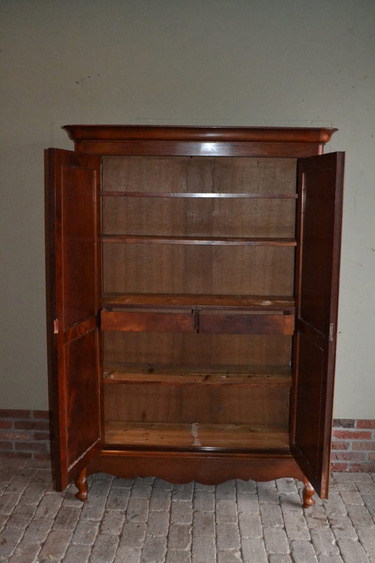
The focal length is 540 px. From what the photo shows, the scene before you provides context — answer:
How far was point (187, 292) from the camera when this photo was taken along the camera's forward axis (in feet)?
10.2

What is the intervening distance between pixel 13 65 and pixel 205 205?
130cm

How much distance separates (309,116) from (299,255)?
0.78m

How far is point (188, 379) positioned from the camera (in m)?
2.91

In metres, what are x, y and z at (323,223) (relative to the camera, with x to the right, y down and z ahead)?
(0.62, -0.26, 2.48)

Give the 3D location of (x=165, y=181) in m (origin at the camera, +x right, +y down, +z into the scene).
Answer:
(-0.12, -0.55, 3.02)

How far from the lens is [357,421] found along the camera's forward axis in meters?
3.18

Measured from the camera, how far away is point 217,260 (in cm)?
306

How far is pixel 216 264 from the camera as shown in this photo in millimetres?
3068

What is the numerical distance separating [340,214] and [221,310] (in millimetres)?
797

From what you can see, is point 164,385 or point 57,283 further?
point 164,385

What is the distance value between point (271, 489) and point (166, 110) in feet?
7.09

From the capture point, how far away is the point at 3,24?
2963 mm

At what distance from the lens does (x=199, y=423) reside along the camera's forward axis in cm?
320

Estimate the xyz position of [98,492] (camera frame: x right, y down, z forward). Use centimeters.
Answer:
(-48, 114, 295)

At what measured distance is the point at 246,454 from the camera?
2863 millimetres

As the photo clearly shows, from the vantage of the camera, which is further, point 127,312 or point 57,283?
point 127,312

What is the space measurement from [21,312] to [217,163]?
4.63ft

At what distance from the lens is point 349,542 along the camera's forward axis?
2.52 m

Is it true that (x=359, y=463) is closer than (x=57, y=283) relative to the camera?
No

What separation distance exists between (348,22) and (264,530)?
103 inches
